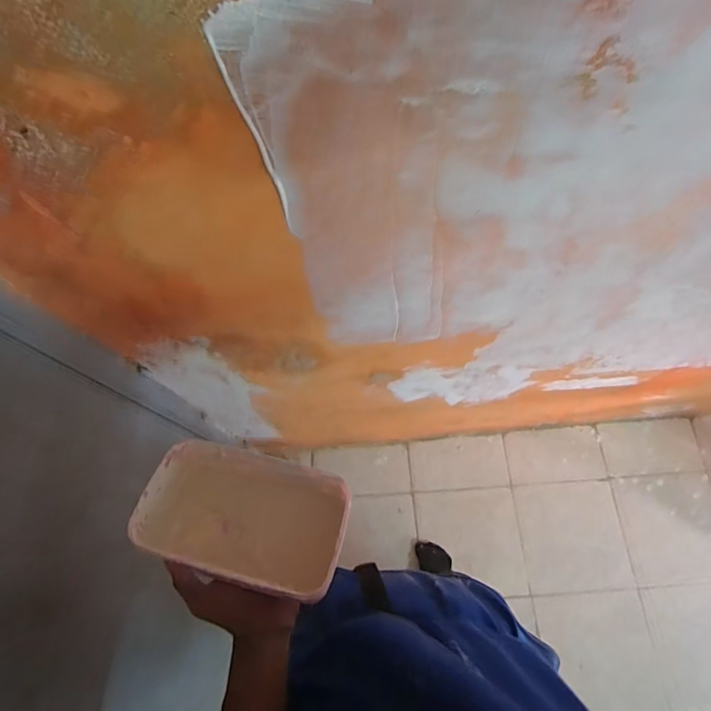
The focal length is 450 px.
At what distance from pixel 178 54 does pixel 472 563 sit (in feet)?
4.532

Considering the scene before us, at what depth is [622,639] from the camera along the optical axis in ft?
4.149

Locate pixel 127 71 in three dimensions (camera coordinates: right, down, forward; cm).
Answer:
(-11.7, -14.6, 23.4)

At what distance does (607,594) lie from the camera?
130.5 cm

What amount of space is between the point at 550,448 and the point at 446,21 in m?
1.394

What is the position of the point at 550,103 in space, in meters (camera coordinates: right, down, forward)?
(0.117, -0.152, 0.273)

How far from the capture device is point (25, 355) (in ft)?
1.473

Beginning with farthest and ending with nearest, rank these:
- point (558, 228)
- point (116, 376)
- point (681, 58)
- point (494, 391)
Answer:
1. point (494, 391)
2. point (116, 376)
3. point (558, 228)
4. point (681, 58)

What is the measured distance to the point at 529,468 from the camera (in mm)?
1410

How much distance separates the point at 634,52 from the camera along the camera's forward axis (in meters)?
0.245

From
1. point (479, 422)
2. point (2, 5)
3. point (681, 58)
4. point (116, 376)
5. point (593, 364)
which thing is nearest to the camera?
point (2, 5)

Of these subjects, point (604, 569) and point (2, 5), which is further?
point (604, 569)

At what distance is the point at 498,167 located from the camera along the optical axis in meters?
0.319

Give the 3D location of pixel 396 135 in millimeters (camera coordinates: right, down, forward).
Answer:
(26, -139, 286)

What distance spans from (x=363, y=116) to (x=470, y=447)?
4.057 ft

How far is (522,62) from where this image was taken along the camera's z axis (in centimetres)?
24.6

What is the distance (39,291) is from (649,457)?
1.553m

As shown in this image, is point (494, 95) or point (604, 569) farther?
point (604, 569)

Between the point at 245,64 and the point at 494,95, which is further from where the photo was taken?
the point at 494,95

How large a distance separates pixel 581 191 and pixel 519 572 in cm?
123.3

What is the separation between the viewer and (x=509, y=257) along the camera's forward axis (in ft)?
1.410

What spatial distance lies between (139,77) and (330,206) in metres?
0.144

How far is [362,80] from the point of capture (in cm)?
24.7
